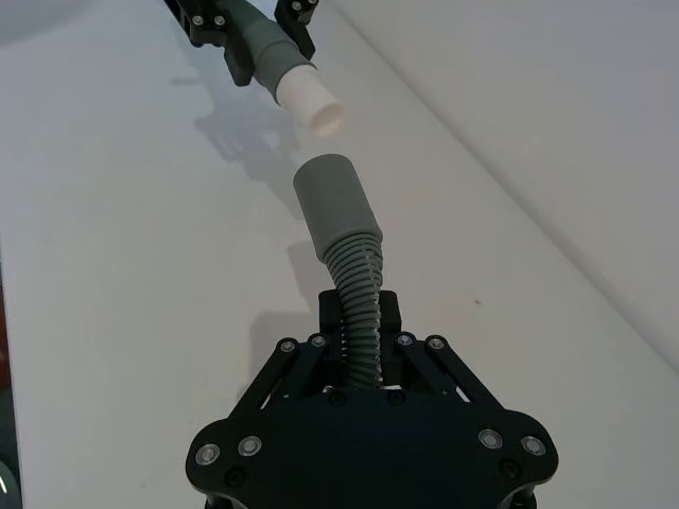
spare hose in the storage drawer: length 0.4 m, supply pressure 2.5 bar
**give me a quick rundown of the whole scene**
A black gripper at the bottom holds a ribbed grey hose with a smooth grey end, pointing up the frame. Another black gripper at the top holds a grey part with a white tube sticking out toward it. Both are over a plain pale surface with soft shadows on it.

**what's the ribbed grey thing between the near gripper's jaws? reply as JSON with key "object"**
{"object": "flexible corrugated hose"}

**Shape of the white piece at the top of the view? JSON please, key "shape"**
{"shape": "hollow cylinder"}

**Tell me how far into the scene the wider grey socket near column 334, row 207 sits, measured from the camera. In millimetres, please.**
173 millimetres.

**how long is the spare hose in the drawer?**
0.4 m

